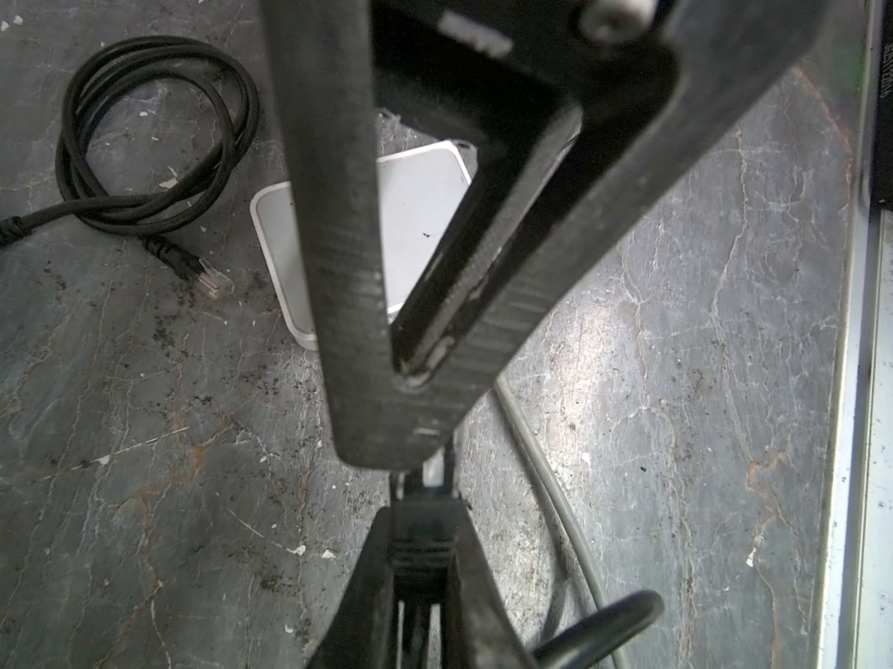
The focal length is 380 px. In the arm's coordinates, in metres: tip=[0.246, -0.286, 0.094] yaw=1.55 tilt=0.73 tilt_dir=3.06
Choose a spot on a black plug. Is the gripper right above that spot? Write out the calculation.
Black plug: pixel (420, 556)
Spot straight below the gripper: (408, 484)
Offset right in the picture ≈ 0.000 m
Offset up in the picture ≈ 0.002 m
Picture right, in the arm's axes = (cos(yaw), sin(yaw)) = (cos(1.55), sin(1.55)) = (0.021, 1.000)
Picture up, in the arm's axes = (-sin(yaw), cos(yaw)) = (-1.000, 0.021)
Move = offset right × picture right + offset up × picture up = 0.000 × (0.021, 1.000) + 0.002 × (-1.000, 0.021) = (-0.002, 0.000) m
Goal = tip + move = (0.246, -0.286) + (-0.002, 0.000) = (0.244, -0.286) m
Length of the move = √((-0.002)² + 0.000²) = 0.002 m
Lined up (within 0.02 m)? 0.002 < 0.02, so yes
